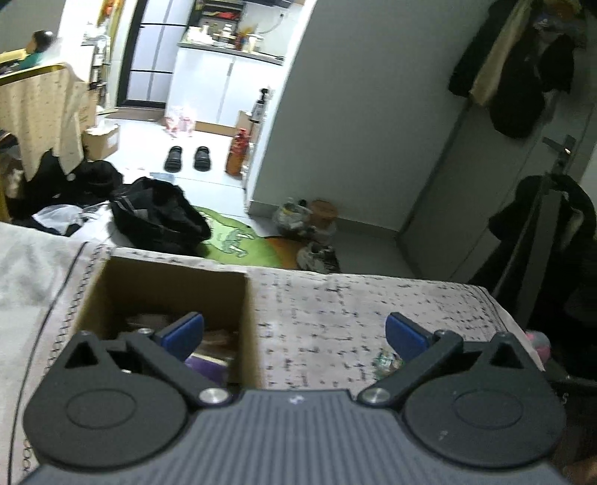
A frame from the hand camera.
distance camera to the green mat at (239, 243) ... 46.7 inches
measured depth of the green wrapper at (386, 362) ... 12.8 inches
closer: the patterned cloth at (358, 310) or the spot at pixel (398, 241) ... The patterned cloth at (358, 310)
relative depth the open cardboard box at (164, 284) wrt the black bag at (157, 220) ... -24.3 inches
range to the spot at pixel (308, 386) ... 11.5 inches
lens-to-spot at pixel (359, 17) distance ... 33.1 inches
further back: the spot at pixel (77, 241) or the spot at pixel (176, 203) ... The spot at pixel (176, 203)
